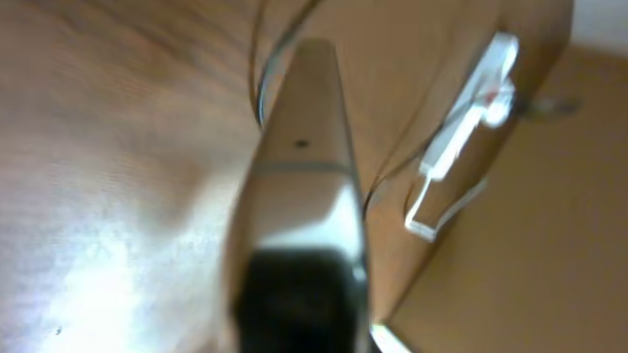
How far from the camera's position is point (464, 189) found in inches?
29.03

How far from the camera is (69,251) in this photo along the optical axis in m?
0.197

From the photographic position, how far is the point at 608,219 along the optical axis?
65.0 cm

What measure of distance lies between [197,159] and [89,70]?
0.081 m

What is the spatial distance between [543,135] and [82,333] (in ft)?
2.882

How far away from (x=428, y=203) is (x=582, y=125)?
0.420m

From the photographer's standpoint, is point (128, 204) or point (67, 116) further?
point (128, 204)

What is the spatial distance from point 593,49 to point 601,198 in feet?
1.111

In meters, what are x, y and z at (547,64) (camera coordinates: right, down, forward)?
(0.502, -0.241, 0.718)

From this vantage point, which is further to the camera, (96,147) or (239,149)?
(239,149)

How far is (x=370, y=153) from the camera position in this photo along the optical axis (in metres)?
0.378

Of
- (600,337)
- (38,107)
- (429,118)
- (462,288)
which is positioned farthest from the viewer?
(462,288)

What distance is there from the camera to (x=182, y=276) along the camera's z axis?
0.270 meters

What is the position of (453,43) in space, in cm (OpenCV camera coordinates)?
(16.0, -15.3, 38.8)

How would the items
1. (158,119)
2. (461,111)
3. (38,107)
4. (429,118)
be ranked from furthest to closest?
(461,111) > (429,118) > (158,119) > (38,107)

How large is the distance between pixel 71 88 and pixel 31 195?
5.8cm

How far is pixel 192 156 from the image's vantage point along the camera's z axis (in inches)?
8.79

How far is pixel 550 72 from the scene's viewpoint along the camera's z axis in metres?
0.774

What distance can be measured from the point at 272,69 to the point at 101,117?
108 millimetres

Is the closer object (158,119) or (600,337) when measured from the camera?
(158,119)

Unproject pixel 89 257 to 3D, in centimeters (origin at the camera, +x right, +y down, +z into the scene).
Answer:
(-13.7, 4.9, 20.7)

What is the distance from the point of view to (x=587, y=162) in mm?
693

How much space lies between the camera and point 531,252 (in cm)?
71.3
